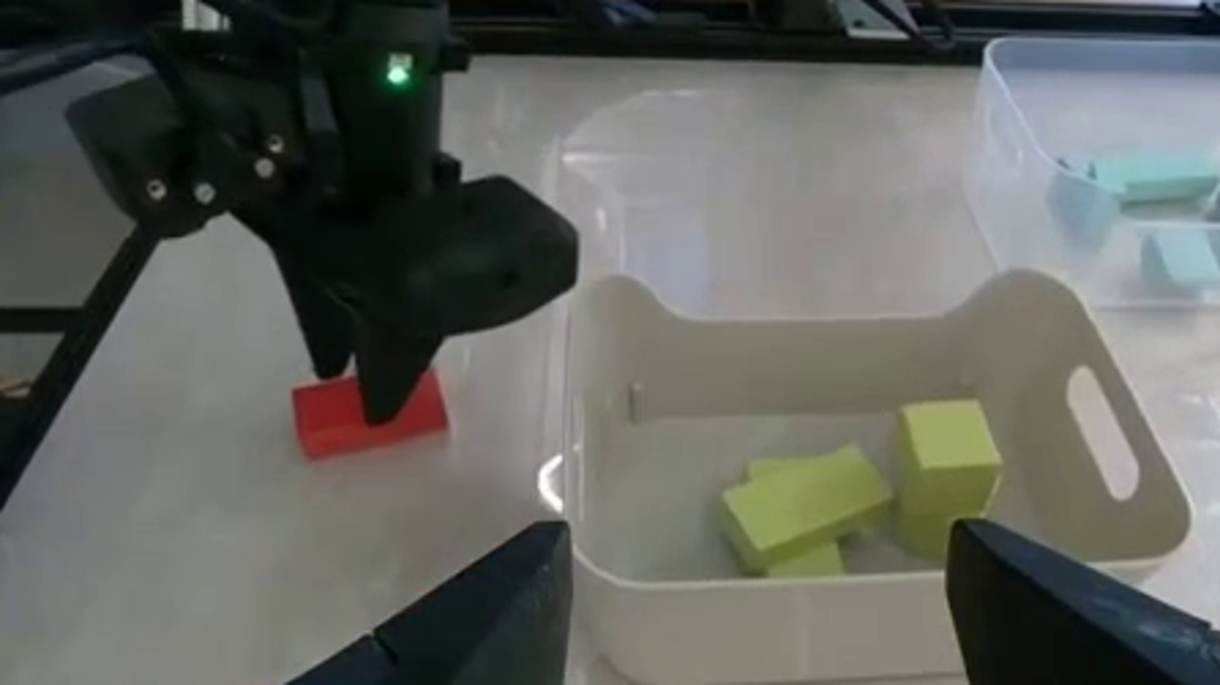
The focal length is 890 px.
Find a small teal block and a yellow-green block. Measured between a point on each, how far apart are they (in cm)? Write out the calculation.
Small teal block: pixel (1180, 263), depth ≈ 43.6 cm
Yellow-green block: pixel (798, 506), depth ≈ 32.8 cm
Difference across the image ≈ 22.9 cm
Depth difference = 43.6 - 32.8 = 10.8 cm
Distance = sqrt(difference across the image^2 + depth difference^2) = sqrt(22.9^2 + 10.8^2) = 25.3 cm
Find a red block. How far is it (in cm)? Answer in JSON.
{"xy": [331, 424], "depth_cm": 36.6}
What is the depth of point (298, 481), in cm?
36.3
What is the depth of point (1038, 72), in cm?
52.3
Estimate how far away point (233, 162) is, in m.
0.261
